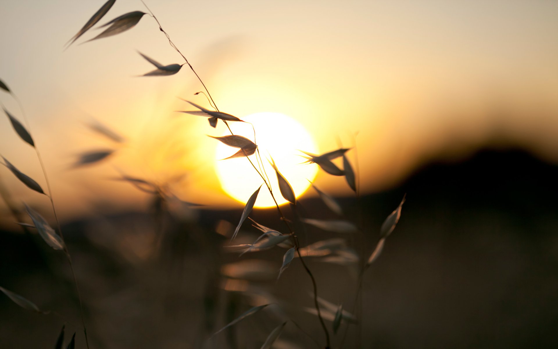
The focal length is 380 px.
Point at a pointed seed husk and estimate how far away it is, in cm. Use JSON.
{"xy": [120, 24], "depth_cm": 13.7}
